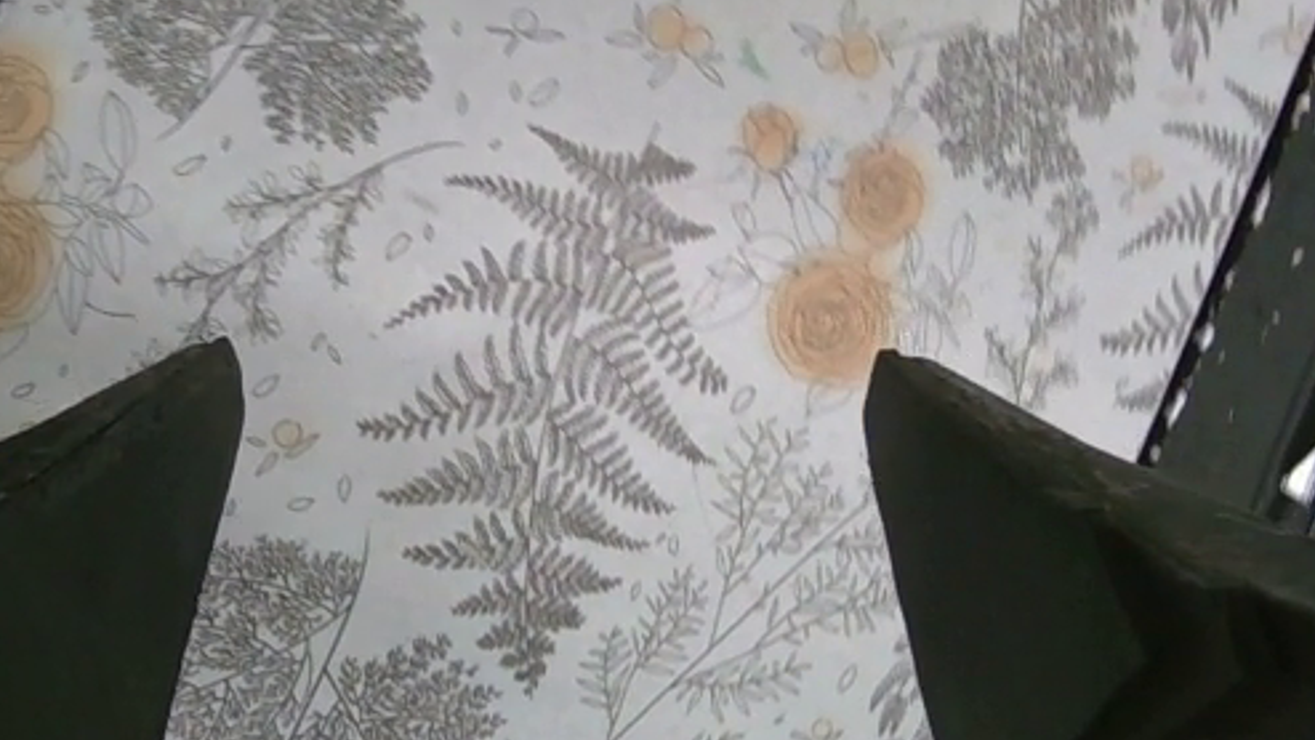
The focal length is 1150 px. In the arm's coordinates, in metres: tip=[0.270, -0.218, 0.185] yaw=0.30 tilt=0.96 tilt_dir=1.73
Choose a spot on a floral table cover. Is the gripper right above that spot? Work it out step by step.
Floral table cover: at (549, 89)
Where the gripper would land: (440, 354)
Offset right in the image ≈ 0.029 m
Offset up in the image ≈ 0.075 m
Image right, in the arm's axes = (cos(yaw), sin(yaw)) = (cos(0.30), sin(0.30)) = (0.955, 0.296)
Image up, in the arm's axes = (-sin(yaw), cos(yaw)) = (-0.296, 0.955)
Move = offset right · image right + offset up · image up = 0.029 · (0.955, 0.296) + 0.075 · (-0.296, 0.955) = (0.005, 0.080) m
New position = tip + move = (0.270, -0.218) + (0.005, 0.080) = (0.275, -0.138) m
Length of the move = √(0.005² + 0.080²) = 0.080 m
Lined up (within 0.02 m)? 0.080 ≥ 0.02, so no
